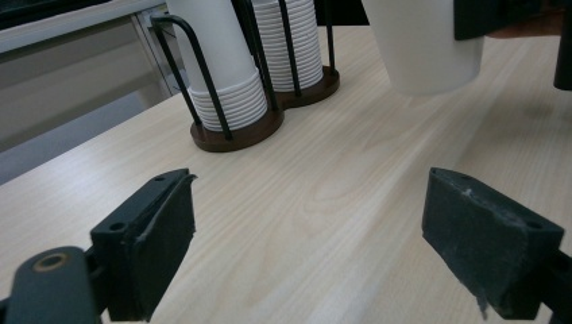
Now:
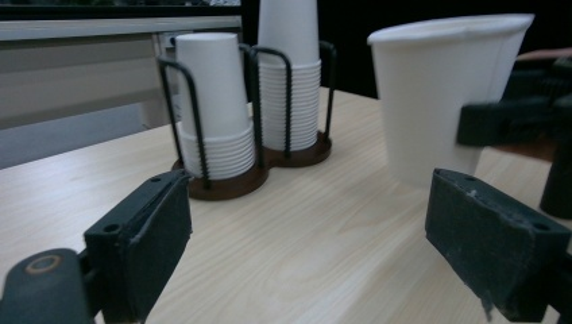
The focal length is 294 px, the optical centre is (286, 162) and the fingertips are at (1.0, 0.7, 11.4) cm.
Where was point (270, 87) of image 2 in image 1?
[268, 27]
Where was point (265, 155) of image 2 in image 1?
[276, 98]
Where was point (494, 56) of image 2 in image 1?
out of view
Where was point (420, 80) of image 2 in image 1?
out of view
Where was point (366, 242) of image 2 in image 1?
[391, 153]
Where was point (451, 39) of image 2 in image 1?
out of view
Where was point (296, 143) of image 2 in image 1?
[304, 81]
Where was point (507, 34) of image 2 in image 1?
out of view
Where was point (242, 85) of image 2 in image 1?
[241, 30]
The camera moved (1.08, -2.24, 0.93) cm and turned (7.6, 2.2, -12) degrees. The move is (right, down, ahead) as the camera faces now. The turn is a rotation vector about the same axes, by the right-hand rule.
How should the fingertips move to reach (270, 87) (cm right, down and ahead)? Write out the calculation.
In image 1: (268, 27)
Lens distortion: small
With the camera's turn undone = (268, 27) rotated by (-7.6, -2.2, 12) degrees = (281, 69)
Shift in y = 69 - 87 = -18 px
Pixels from centre = 69 - 162 = -93 px
Depth = (focal length * move down - pixels from centre * move ahead) / shift = (294 * (-2.24) - (-93) * 0.93) / (-18) = (-658.56 - (-86.49)) / (-18) = -572.07 / (-18) = 31.8 cm
Right of the camera = (x - centre x) * depth / focal length = (270 - 286) * 31.8 / 294 = -1.7 cm
Down from the camera = (y - centre y) * depth / focal length = (87 - 162) * 31.8 / 294 = -8.1 cm
From the fingertips = (right, down, depth) - fingertips = (-1.7, -8.1, 31.8) - (1.0, 0.7, 11.4) = (-2.7, -8.8, 20.4) cm
Between the fingers? no
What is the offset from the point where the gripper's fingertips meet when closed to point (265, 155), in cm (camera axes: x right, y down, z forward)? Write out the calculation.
In image 1: (276, 98)
Lens distortion: small
With the camera's turn undone = (276, 98) rotated by (-7.6, -2.2, 12) degrees = (274, 136)
Shift in y = 136 - 155 = -19 px
Pixels from centre = 136 - 162 = -26 px
Depth = (focal length * move down - pixels from centre * move ahead) / shift = (294 * (-2.24) - (-26) * 0.93) / (-19) = (-658.56 - (-24.18)) / (-19) = -634.38 / (-19) = 33.4 cm
Right of the camera = (x - centre x) * depth / focal length = (265 - 286) * 33.4 / 294 = -2.4 cm
Down from the camera = (y - centre y) * depth / focal length = (155 - 162) * 33.4 / 294 = -0.8 cm
From the fingertips = (right, down, depth) - fingertips = (-2.4, -0.8, 33.4) - (1.0, 0.7, 11.4) = (-3.4, -1.5, 22.0) cm
Between the fingers? no
